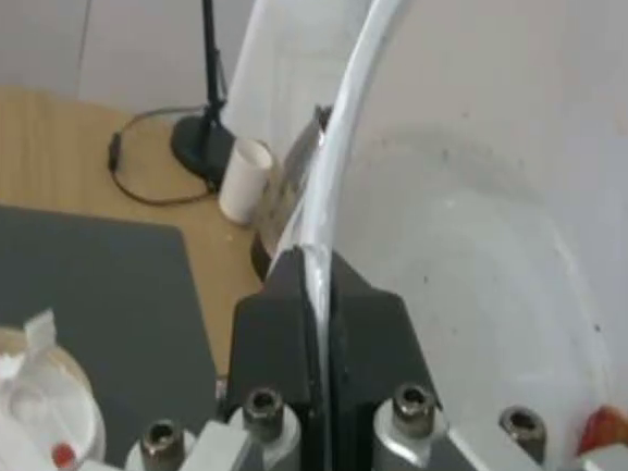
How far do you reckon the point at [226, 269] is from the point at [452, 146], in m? 0.667
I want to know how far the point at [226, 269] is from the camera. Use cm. 84.5
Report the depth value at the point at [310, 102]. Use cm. 107.7
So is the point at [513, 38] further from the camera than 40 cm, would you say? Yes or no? no
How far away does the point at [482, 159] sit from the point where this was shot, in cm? 21.8
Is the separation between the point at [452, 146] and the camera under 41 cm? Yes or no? yes
